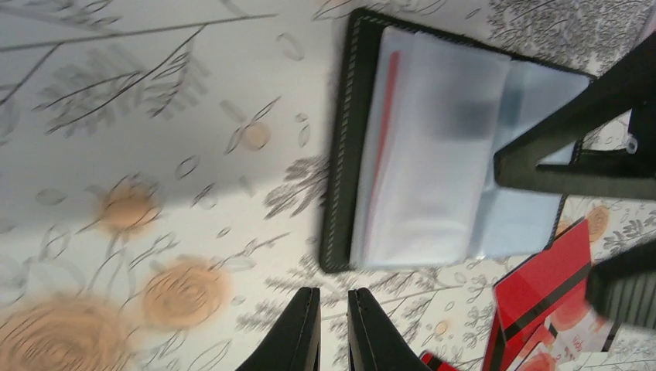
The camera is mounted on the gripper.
Please tell me the depth of the surface at (342, 136) as seen from the camera.
Answer:
From the viewpoint of this photo, the surface at (342, 136) is 5.1 inches away.
Please tell me the depth of the surface at (334, 56) as seen from the camera.
Answer:
From the viewpoint of this photo, the surface at (334, 56) is 4.9 inches away.
Please tell me the depth of the surface at (377, 290) as seen from the camera.
Answer:
From the viewpoint of this photo, the surface at (377, 290) is 6.4 inches away.
Please tell me the depth of the surface at (147, 158) as seen from the camera.
Answer:
From the viewpoint of this photo, the surface at (147, 158) is 4.3 inches away.
